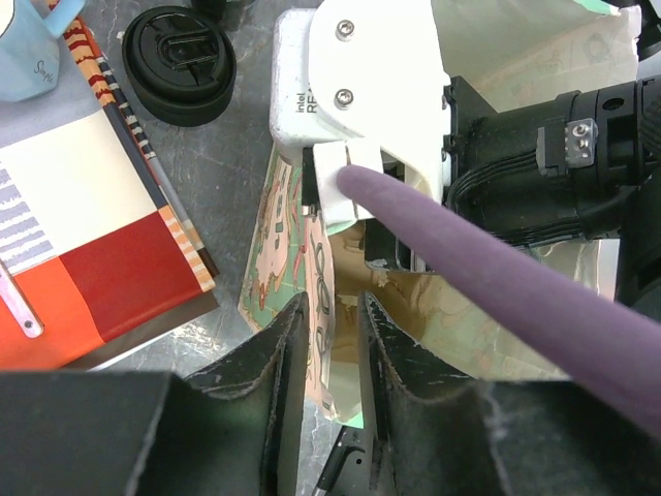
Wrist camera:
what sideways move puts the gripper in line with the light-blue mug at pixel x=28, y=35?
From here, 20.1 cm to the left.
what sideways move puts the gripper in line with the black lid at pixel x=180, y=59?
From here, 12.4 cm to the left.
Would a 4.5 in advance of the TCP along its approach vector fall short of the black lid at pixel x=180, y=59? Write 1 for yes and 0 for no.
1
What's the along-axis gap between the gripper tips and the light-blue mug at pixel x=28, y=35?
19.6 cm or so.
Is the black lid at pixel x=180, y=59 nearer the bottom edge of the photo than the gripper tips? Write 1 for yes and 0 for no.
0.
